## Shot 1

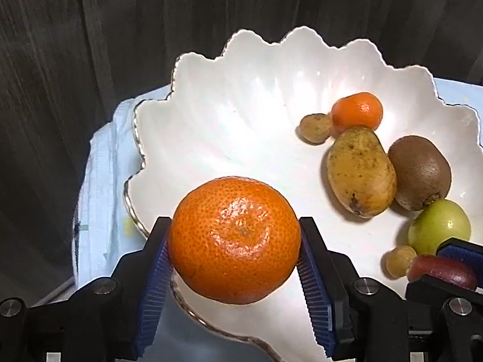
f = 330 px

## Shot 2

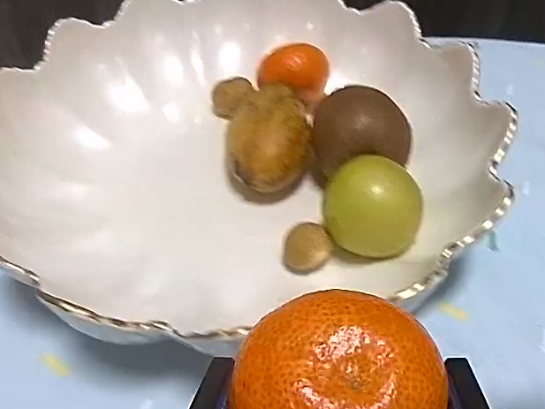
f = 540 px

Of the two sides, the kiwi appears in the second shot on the right.
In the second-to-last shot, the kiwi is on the right.
